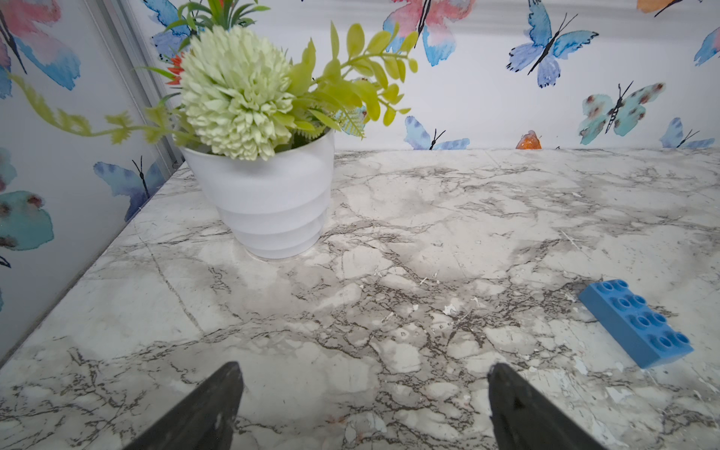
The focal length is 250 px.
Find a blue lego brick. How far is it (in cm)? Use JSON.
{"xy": [653, 344], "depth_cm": 18.9}
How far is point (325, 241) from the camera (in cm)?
28.0
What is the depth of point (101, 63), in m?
0.341
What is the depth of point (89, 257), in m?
0.275
